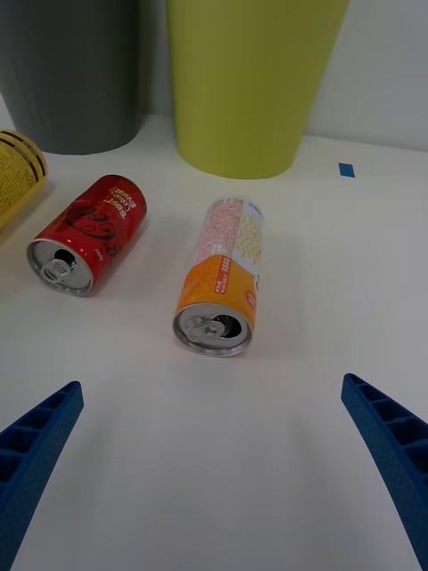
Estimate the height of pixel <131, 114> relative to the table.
Around 3.5 centimeters.
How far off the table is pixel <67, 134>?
Around 2.7 centimeters.
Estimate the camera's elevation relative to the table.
Around 20.7 centimeters.
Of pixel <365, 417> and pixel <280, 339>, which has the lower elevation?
Pixel <280, 339>.
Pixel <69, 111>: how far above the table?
Around 5.5 centimeters.
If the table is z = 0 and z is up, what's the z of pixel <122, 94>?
Around 6.4 centimeters.
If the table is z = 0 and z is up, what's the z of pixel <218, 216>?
Around 4.8 centimeters.
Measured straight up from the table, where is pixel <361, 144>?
Around 0.0 centimeters.
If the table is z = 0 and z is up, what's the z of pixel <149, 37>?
Around 10.7 centimeters.
